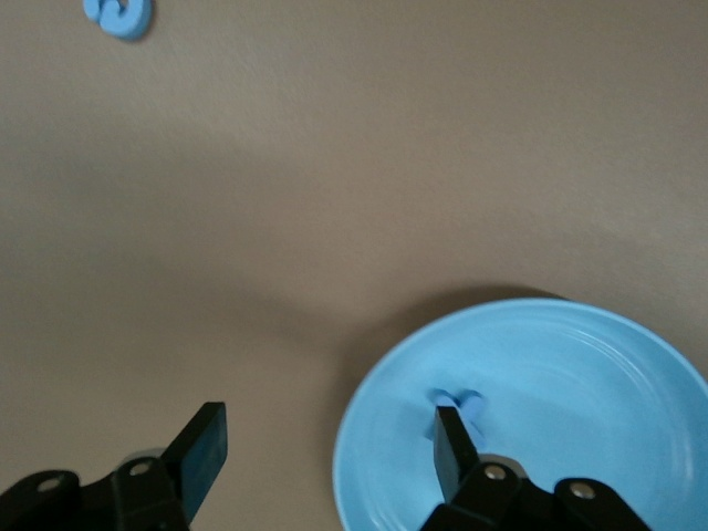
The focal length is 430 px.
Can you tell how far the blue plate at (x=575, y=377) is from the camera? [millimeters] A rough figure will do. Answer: It's roughly 228 mm from the lens.
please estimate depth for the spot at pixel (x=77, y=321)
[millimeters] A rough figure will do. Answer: 258 mm from the camera.
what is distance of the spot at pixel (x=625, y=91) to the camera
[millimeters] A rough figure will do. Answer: Somewhere near 207 mm.
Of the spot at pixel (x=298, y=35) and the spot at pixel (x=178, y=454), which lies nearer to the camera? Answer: The spot at pixel (x=178, y=454), I think.
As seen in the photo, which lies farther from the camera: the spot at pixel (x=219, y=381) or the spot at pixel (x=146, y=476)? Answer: The spot at pixel (x=219, y=381) is further away.
